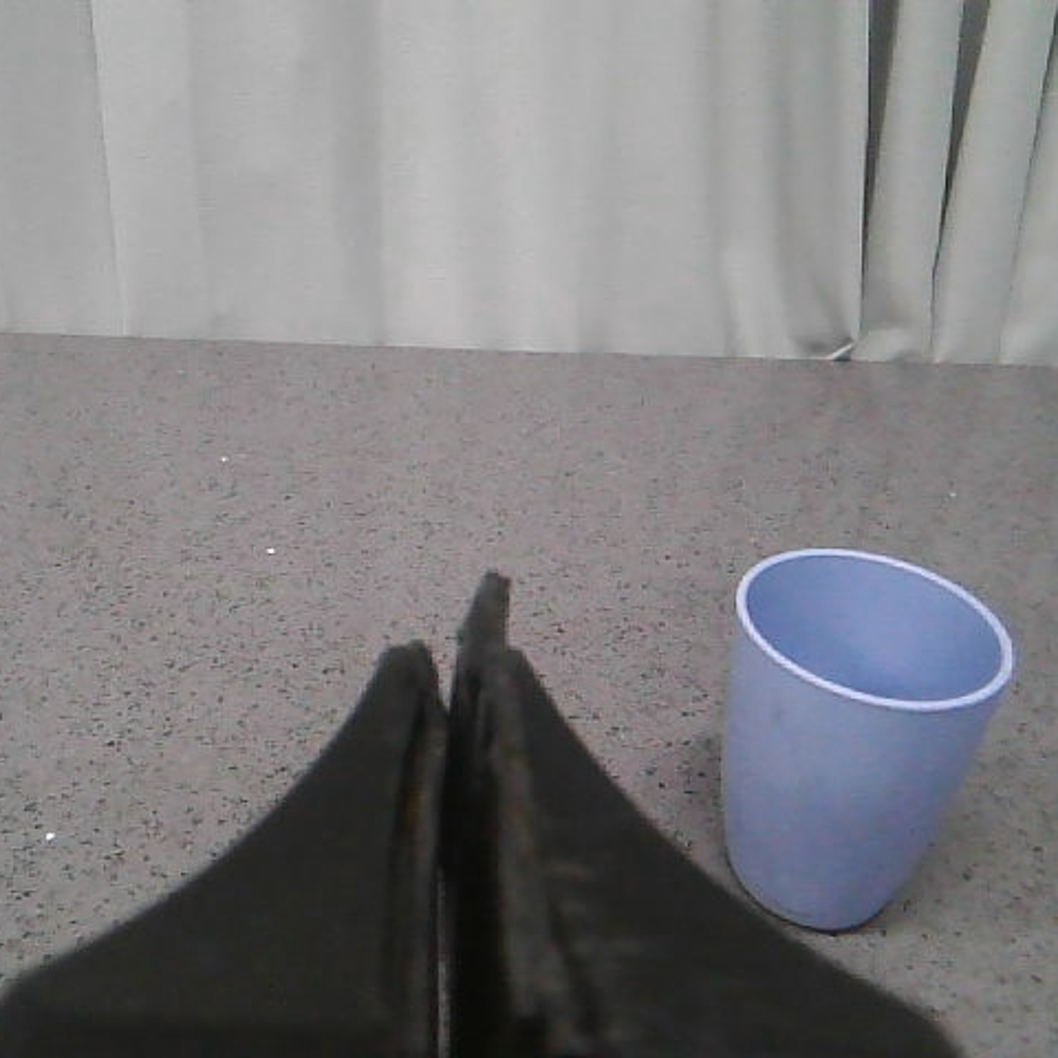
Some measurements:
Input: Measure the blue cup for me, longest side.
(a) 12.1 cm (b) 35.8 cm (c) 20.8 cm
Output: (a)
